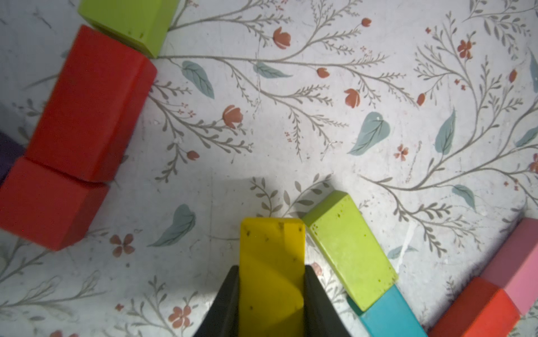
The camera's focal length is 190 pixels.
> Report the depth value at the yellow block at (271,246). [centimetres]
8.0 cm
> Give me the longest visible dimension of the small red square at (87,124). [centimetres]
5.9 cm
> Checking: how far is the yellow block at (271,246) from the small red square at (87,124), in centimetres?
9.6 cm
